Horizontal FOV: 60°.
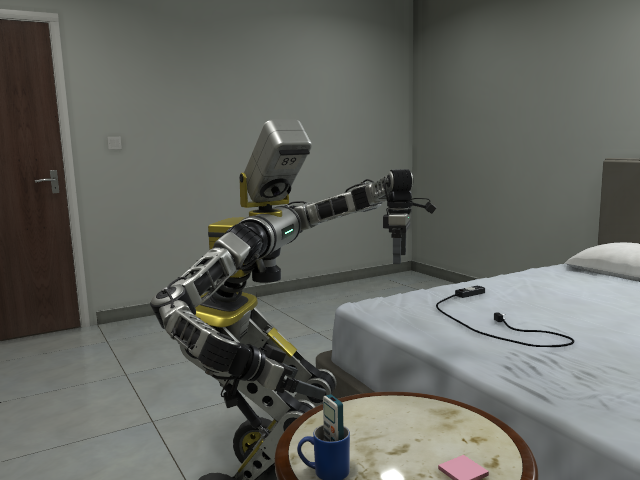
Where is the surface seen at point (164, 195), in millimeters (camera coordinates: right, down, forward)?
(-1117, -320, 3960)

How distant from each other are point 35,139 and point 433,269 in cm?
329.0

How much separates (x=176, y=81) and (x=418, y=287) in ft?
8.149

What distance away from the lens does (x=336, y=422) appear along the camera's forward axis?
1167 millimetres

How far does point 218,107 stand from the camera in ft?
13.340

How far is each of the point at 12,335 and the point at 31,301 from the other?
0.246 metres

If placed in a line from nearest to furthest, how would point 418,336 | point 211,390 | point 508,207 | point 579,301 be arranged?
point 418,336 < point 579,301 < point 211,390 < point 508,207

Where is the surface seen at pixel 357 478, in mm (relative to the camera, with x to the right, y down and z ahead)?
(81, 516, 1192)

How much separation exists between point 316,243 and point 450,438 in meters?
3.361

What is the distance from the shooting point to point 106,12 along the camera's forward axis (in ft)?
11.820

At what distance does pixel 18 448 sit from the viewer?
2291 millimetres

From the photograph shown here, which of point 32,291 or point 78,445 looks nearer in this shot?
point 78,445

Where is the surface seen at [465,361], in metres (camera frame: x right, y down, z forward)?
(0.486, 0.406, 1.841)

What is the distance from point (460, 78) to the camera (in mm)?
4415

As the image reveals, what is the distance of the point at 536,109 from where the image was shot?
150.78 inches

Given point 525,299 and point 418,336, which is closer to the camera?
point 418,336

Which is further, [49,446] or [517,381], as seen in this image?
[49,446]

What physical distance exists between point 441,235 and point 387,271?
0.604 metres

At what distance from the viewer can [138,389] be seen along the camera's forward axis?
2.816 metres

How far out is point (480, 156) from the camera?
4.322 meters

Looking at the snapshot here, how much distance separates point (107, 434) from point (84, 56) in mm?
2431

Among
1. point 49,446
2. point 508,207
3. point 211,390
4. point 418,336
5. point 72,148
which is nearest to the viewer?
point 418,336

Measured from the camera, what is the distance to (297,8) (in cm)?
426.6
